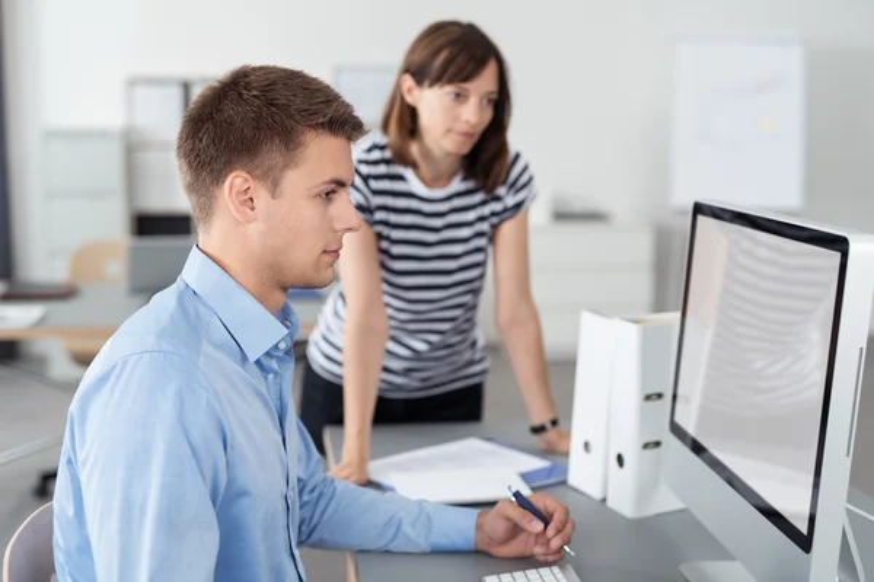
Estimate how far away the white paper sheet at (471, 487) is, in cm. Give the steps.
Opposite edges: (393, 487), (528, 487)
Physical span ≈ 21.4 cm
Apparent span = 528 - 393 = 135 px
Focal length ≈ 960 px
Distance = focal length * physical span / apparent span = 960 * 21.4 / 135 = 152.2 cm
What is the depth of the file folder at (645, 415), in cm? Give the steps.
Opposite edges: (638, 317), (643, 517)
Physical span ≈ 30.4 cm
Apparent span = sqrt((643 - 638)^2 + (517 - 317)^2) = 200 px
Distance = focal length * physical span / apparent span = 960 * 30.4 / 200 = 145.9 cm
